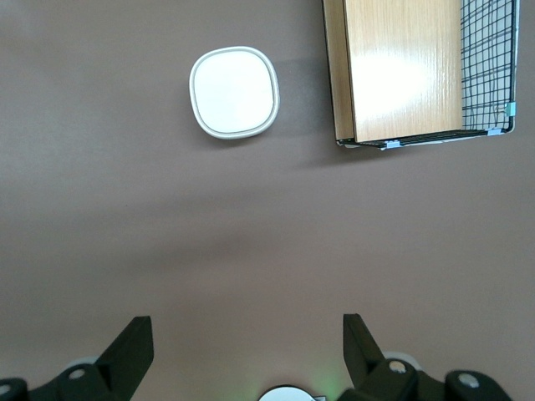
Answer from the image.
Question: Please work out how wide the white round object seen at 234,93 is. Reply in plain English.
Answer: The white round object seen at 234,93 is approximately 130 millimeters in width.

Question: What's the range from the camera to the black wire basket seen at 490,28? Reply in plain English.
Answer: The black wire basket seen at 490,28 appears at a camera distance of 390 millimeters.

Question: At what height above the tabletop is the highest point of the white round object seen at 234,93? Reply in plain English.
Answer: Measured up from the tabletop, the highest point of the white round object seen at 234,93 is at 142 millimeters.

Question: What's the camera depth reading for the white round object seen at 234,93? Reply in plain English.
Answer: From the viewpoint of this photo, the white round object seen at 234,93 is 480 millimeters away.

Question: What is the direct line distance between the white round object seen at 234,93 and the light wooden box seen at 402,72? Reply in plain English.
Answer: The distance of the white round object seen at 234,93 from the light wooden box seen at 402,72 is about 241 millimeters.

